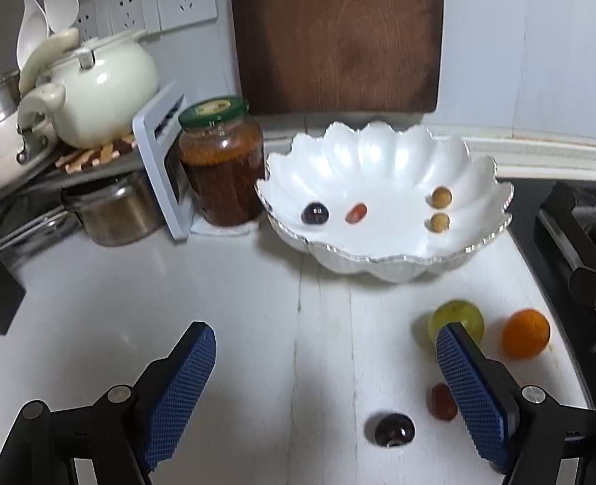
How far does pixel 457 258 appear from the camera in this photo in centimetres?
25.7

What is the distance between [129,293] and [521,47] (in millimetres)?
624

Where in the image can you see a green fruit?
[454, 315]

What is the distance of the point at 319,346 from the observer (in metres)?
0.284

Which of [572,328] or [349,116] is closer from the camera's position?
[572,328]

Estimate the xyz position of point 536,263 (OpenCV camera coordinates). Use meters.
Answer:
(0.266, 0.025, 0.311)

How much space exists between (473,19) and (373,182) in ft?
0.931

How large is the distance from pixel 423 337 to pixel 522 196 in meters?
0.288

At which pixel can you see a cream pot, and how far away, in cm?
[96,89], 30.2 cm

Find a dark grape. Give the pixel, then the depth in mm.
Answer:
(394,430), 200 mm

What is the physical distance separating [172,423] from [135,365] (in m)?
0.247

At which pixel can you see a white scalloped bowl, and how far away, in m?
(388, 259), 0.255 m

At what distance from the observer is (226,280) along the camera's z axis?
0.354 metres

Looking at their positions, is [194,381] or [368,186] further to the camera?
[368,186]

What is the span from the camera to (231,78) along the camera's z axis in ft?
1.438

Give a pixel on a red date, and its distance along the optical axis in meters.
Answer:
(443, 403), 0.214 meters

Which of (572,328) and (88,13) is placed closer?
(572,328)

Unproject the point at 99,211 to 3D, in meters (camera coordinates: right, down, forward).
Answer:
(-0.251, -0.037, 0.373)

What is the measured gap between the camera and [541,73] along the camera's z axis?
1.226 feet

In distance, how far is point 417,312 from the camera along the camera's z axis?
0.296 m

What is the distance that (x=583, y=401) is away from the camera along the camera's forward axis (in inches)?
7.45

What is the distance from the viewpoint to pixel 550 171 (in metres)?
0.449
